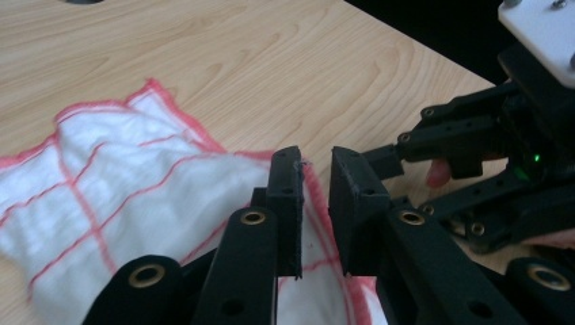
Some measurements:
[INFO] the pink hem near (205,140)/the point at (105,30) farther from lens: The point at (105,30)
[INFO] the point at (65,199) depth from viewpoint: 17 centimeters
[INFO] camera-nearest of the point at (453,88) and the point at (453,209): The point at (453,209)
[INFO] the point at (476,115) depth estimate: 17 centimeters
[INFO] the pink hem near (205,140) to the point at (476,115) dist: 17 centimeters
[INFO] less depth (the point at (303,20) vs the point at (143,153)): The point at (143,153)
